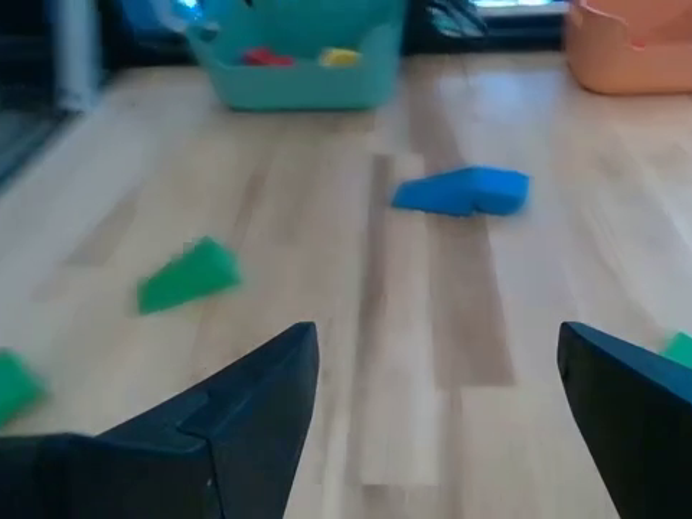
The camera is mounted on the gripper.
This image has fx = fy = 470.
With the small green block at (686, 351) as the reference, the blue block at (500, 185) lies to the left in the picture.
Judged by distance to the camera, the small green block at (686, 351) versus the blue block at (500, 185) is closer.
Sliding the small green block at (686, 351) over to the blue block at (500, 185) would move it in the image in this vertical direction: up.
